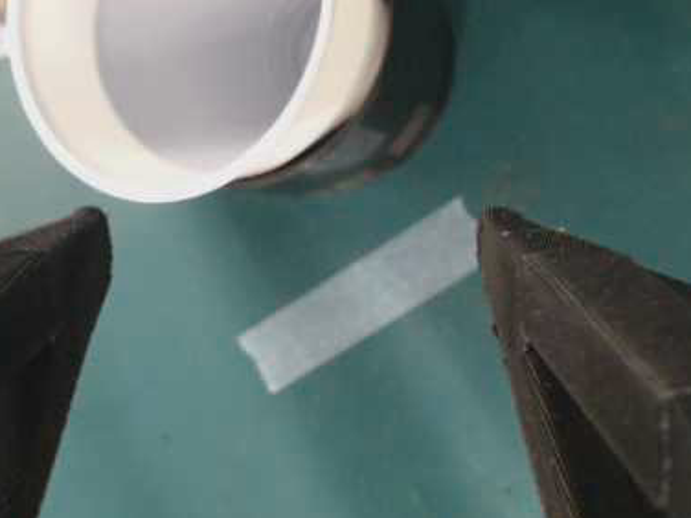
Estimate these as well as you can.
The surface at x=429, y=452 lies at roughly 304 millimetres from the camera.
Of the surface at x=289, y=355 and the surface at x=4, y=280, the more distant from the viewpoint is the surface at x=289, y=355.
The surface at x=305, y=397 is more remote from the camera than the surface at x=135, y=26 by 88 millimetres.
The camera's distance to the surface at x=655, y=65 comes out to 288 millimetres.
